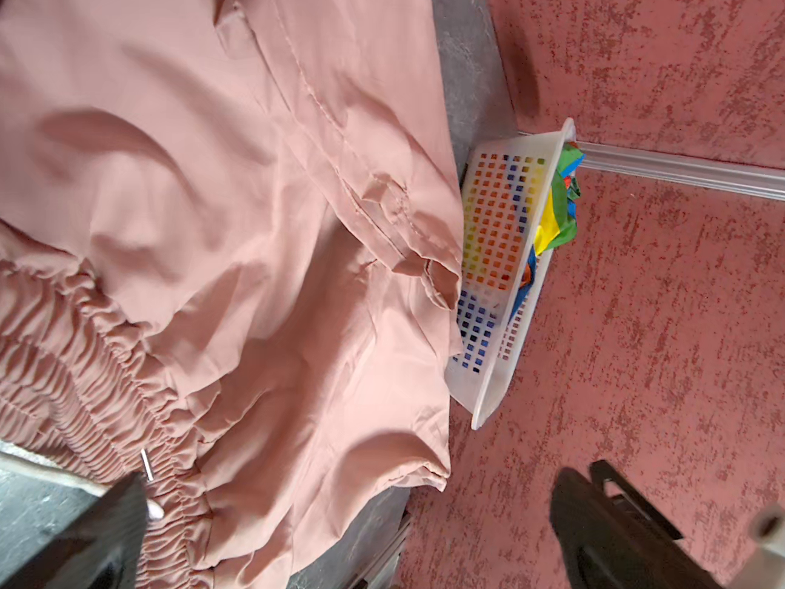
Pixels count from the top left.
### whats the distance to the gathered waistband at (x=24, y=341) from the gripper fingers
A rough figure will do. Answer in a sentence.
Distance is 11 centimeters.

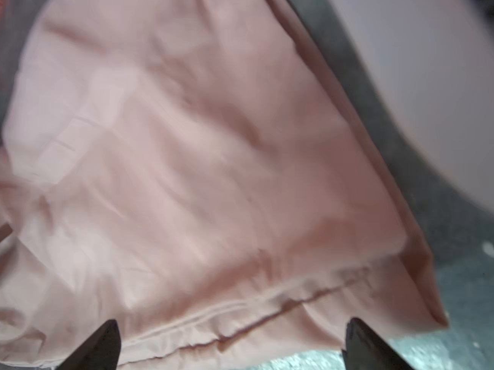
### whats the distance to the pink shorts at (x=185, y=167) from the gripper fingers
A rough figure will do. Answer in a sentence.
Distance is 11 centimeters.

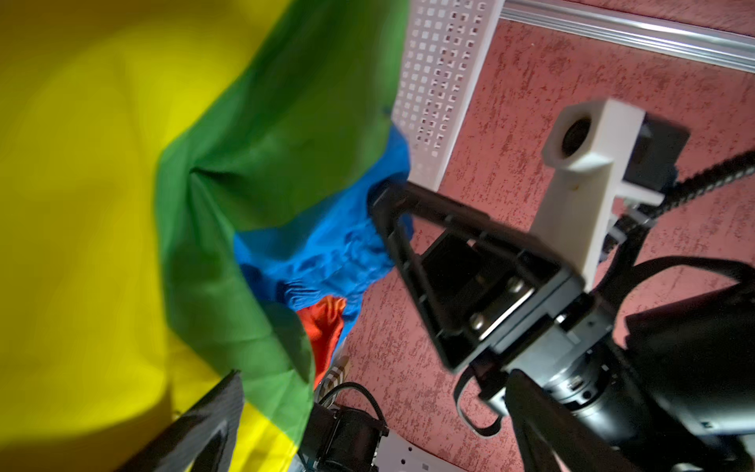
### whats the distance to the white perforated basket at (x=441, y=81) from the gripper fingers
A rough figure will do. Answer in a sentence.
Distance is 32 centimeters.

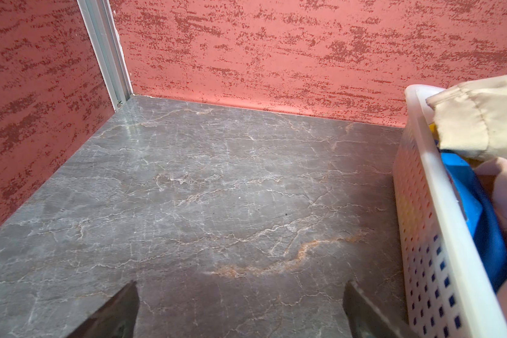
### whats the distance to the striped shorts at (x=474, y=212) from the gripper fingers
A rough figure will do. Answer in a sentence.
Distance is 15 centimeters.

